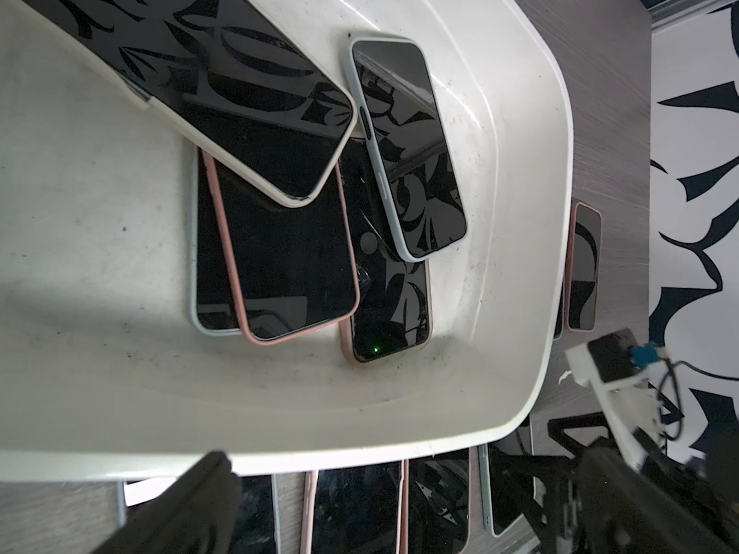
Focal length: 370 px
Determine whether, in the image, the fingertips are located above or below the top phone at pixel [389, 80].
below
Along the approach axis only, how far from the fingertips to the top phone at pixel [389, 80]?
233 mm
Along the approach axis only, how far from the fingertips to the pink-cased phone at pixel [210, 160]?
128 mm
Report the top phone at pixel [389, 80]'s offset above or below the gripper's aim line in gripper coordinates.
80 mm up
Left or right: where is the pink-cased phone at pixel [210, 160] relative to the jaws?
left
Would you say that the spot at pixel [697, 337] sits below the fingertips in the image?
no
